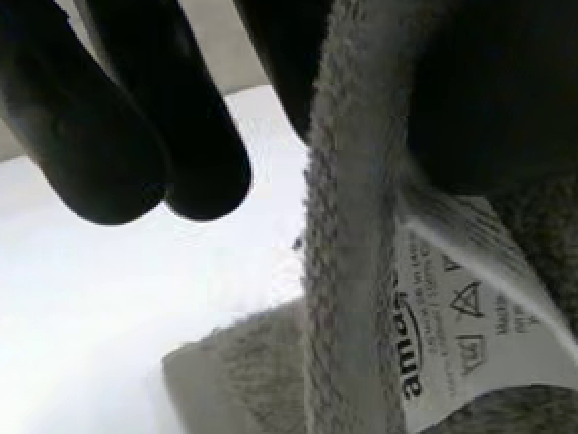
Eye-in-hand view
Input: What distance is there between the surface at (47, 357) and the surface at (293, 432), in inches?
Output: 5
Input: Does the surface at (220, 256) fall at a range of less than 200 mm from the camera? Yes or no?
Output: no
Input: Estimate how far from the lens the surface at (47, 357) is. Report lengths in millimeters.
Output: 326
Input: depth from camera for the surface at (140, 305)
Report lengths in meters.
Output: 0.35
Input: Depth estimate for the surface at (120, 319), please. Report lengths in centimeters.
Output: 34
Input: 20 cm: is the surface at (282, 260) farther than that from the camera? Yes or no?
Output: yes
